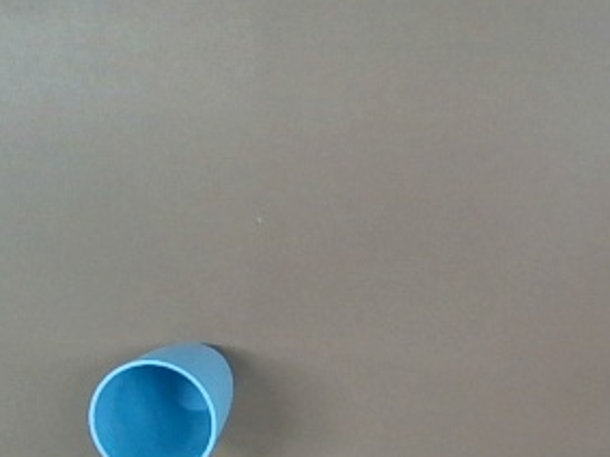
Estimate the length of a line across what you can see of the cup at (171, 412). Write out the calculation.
Actual size ≈ 8.3 cm
Endpoints: (89, 412), (227, 412)
Size in the image = 227 − 89 = 138 px
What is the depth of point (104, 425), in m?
0.519
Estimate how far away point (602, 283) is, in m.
0.604
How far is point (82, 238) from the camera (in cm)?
59.8
